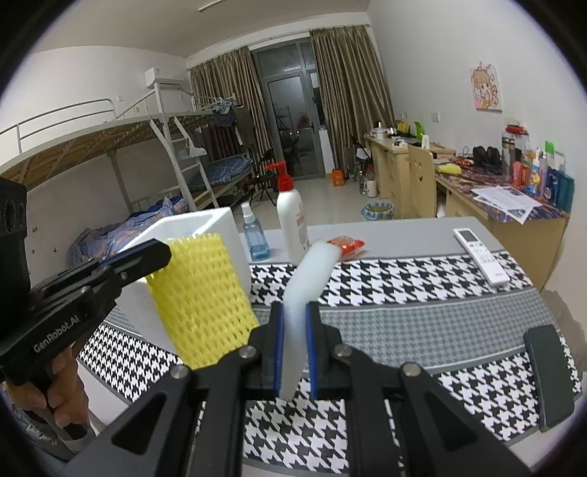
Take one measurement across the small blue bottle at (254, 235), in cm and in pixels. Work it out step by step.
Actual span ≈ 13.1 cm
Edge pixels: (245, 202), (262, 259)
Span in pixels = √((262 - 245)² + (259 - 202)²) = 59 px
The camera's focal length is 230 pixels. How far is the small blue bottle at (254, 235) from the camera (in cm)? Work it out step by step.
Depth = focal length · actual span / span in pixels = 230 · 13.1 / 59 = 51.1 cm
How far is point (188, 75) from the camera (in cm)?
296.3
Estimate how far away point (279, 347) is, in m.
0.084
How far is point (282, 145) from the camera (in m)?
3.740
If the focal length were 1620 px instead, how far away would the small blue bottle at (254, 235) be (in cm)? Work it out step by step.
Depth = focal length · actual span / span in pixels = 1620 · 13.1 / 59 = 359.7 cm
